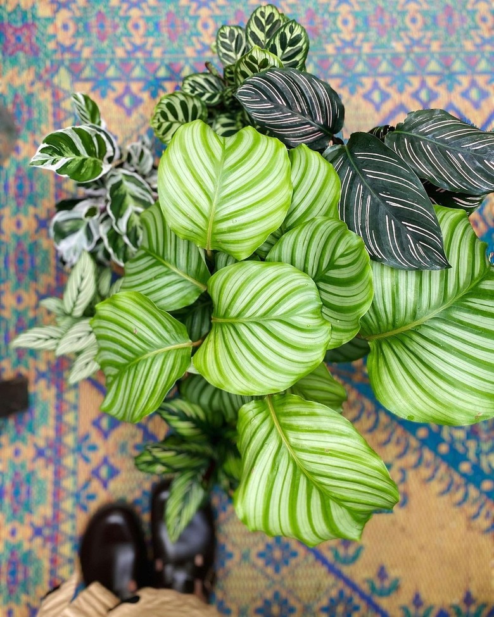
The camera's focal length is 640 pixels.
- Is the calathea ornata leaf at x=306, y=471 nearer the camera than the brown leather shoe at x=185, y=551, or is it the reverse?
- the calathea ornata leaf
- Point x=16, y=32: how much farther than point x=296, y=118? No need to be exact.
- 36 cm
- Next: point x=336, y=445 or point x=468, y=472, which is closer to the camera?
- point x=336, y=445
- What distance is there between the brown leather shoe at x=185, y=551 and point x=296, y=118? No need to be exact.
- 65 cm
